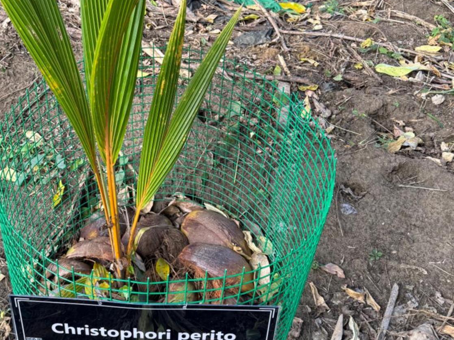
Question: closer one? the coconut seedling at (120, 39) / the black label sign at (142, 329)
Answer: The coconut seedling.

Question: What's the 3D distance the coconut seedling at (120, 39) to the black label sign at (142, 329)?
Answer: 17 in.

